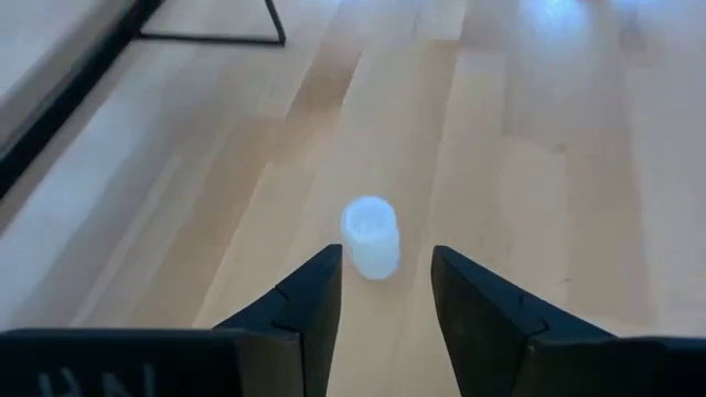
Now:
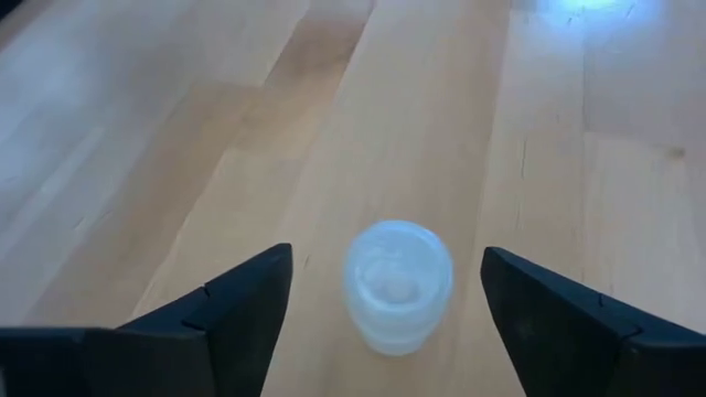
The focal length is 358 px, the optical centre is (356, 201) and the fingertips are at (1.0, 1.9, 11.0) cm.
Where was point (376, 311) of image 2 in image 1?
[358, 244]
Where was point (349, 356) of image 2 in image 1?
[350, 287]
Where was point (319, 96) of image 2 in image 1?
[324, 124]
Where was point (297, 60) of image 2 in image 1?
[308, 98]
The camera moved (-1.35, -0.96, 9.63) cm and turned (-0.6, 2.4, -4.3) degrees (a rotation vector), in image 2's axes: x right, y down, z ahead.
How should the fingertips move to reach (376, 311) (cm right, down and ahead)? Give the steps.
In image 1: (358, 244)
Lens distortion: small
Corrected for the turn = (358, 244) rotated by (0.6, -2.4, 4.3) degrees = (340, 240)
Disparity in y = 240 − 311 = -71 px
Pixels from centre = 240 − 201 = 39 px
Depth = (focal length × move down − pixels from centre × move ahead) ÷ disparity = (358 × (-0.96) − 39 × 9.63) ÷ (-71) = (-343.68 − 375.57) ÷ (-71) = -719.25 ÷ (-71) = 10.1 cm
Right of the camera = (x − centre x) × depth ÷ focal length = (376 − 356) × 10.1 ÷ 358 = 0.6 cm
Down from the camera = (y − centre y) × depth ÷ focal length = (311 − 201) × 10.1 ÷ 358 = 3.1 cm
Offset = (right, down, depth) − fingertips = (0.6, 3.1, 10.1) − (1.0, 1.9, 11.0) = (-0.4, 1.2, -0.9) cm
Would closing now pinch that exact spot? yes
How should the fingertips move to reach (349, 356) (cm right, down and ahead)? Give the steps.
In image 1: (350, 287)
Lens distortion: small
Corrected for the turn = (350, 287) rotated by (0.6, -2.4, 4.3) degrees = (329, 282)
Disparity in y = 282 − 356 = -74 px
Pixels from centre = 282 − 201 = 81 px
Depth = (focal length × move down − pixels from centre × move ahead) ÷ disparity = (358 × (-0.96) − 81 × 9.63) ÷ (-74) = (-343.68 − 780.03) ÷ (-74) = -1123.71 ÷ (-74) = 15.2 cm
Right of the camera = (x − centre x) × depth ÷ focal length = (349 − 356) × 15.2 ÷ 358 = -0.3 cm
Down from the camera = (y − centre y) × depth ÷ focal length = (356 − 201) × 15.2 ÷ 358 = 6.6 cm
Offset = (right, down, depth) − fingertips = (-0.3, 6.6, 15.2) − (1.0, 1.9, 11.0) = (-1.3, 4.7, 4.2) cm
Would closing now pinch that exact spot? no
